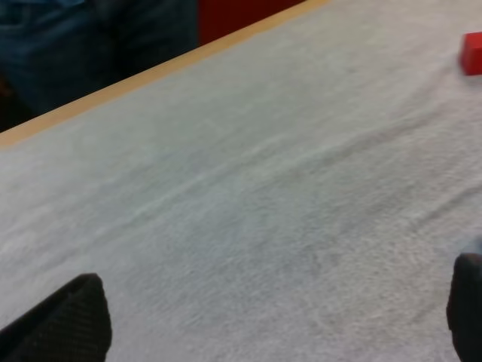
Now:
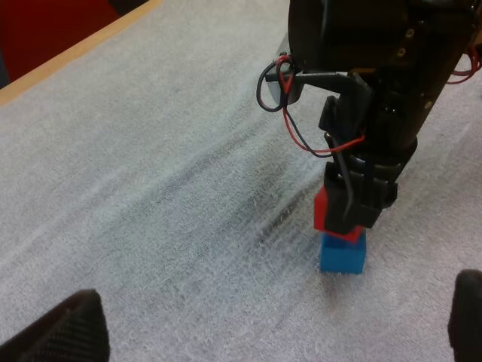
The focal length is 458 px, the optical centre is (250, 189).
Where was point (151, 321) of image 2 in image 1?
[285, 280]
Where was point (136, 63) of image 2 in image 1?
[316, 42]
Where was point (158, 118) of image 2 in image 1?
[327, 94]
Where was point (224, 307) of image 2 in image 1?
[360, 286]
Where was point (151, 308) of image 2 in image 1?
[287, 268]
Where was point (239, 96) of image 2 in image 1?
[416, 85]
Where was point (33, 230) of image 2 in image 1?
[195, 175]
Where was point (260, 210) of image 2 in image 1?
[417, 199]
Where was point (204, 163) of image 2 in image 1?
[365, 144]
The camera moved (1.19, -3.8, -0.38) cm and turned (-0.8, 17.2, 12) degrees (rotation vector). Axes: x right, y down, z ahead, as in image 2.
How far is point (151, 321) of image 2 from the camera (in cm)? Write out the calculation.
In image 1: (285, 280)
Lens distortion: small
With the camera's turn undone = (285, 280) rotated by (0.8, -17.2, -12) degrees = (165, 280)
Shift in y = 280 - 321 = -41 px
Pixels from centre = 280 - 189 = 91 px
Depth = (focal length * move down - pixels from centre * move ahead) / shift = (458 * (-3.8) - 91 * (-0.38)) / (-41) = (-1740.4 - (-34.58)) / (-41) = -1705.82 / (-41) = 41.6 cm
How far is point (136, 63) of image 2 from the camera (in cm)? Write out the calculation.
In image 1: (316, 42)
Lens distortion: small
With the camera's turn undone = (316, 42) rotated by (0.8, -17.2, -12) degrees = (145, 37)
Shift in y = 37 - 63 = -26 px
Pixels from centre = 37 - 189 = -152 px
Depth = (focal length * move down - pixels from centre * move ahead) / shift = (458 * (-3.8) - (-152) * (-0.38)) / (-26) = (-1740.4 - 57.76) / (-26) = -1798.16 / (-26) = 69.2 cm
